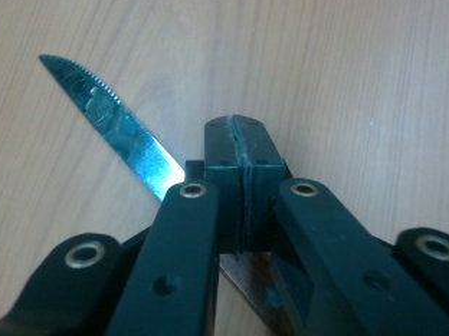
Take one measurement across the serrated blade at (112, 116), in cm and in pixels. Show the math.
Actual size ≈ 1.5 cm
Edge pixels: (98, 130), (125, 106)
Apparent size = √((125 − 98)² + (130 − 106)²) = 36 px
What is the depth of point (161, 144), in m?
0.119
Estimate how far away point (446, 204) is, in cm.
9.2
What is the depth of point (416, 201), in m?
0.094
